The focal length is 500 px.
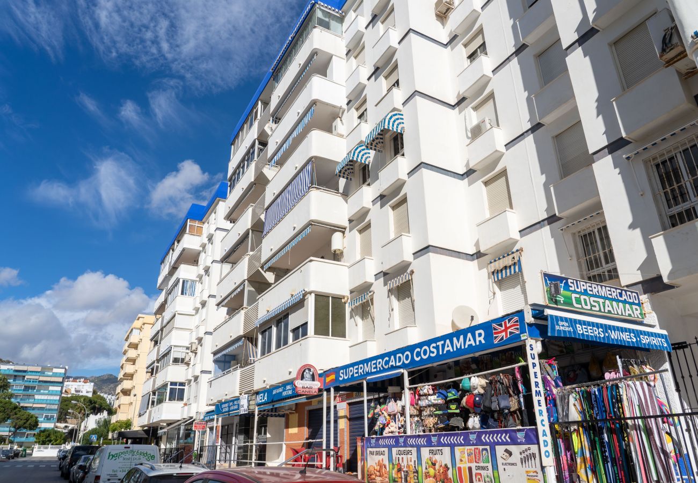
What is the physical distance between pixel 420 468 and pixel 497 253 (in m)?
8.10

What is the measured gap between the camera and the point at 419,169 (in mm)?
17266

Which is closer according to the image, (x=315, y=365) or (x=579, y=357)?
(x=579, y=357)

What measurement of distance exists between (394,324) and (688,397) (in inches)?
347

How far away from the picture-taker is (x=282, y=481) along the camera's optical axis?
14.4 ft

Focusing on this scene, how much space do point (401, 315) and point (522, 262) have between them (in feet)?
14.8

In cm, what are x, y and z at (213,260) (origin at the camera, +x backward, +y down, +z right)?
(-3881, 148, -1049)

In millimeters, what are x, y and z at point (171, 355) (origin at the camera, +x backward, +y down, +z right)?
(-40312, 9130, -14267)

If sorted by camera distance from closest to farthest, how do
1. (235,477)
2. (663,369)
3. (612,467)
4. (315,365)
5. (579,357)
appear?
(235,477) < (612,467) < (663,369) < (579,357) < (315,365)

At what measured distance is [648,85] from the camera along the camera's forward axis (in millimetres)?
11023

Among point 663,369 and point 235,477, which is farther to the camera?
point 663,369

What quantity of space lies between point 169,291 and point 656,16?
44.2 metres

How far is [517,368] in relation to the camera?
9539 mm

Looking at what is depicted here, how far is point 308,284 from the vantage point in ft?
64.1

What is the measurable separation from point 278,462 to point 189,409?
18010 mm

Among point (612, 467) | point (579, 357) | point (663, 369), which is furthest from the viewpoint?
point (579, 357)

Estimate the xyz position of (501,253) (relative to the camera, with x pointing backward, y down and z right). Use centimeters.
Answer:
(-1555, 36, 474)

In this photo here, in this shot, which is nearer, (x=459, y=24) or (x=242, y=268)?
(x=459, y=24)

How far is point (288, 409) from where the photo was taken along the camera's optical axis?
813 inches

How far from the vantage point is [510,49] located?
667 inches

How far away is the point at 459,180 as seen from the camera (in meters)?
17.8

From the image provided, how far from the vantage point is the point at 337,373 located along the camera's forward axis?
539 inches

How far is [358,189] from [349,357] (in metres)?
6.78
